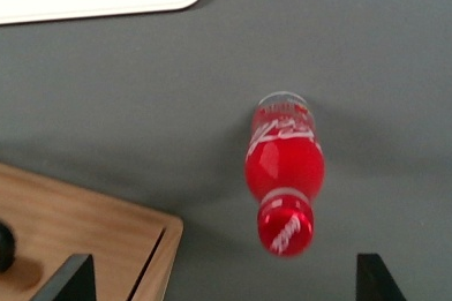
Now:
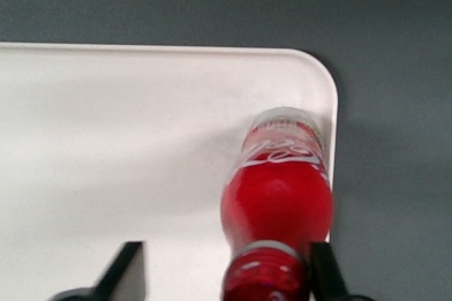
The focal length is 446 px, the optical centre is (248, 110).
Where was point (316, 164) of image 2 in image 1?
moved
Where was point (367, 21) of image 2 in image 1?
out of view
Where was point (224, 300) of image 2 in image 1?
moved
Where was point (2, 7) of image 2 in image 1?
out of view
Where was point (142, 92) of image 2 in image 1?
out of view
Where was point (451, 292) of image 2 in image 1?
out of view
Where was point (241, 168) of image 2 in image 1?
moved
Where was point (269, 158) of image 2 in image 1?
moved
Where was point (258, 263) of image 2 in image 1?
moved
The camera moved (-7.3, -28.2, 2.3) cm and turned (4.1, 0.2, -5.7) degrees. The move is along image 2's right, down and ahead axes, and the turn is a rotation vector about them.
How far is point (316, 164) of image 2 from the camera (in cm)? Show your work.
In image 1: it moved, so can't triangulate
Estimated depth ≈ 20.3 cm
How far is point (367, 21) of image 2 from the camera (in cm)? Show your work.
In image 1: out of view, so can't triangulate
Estimated depth ≈ 29.1 cm
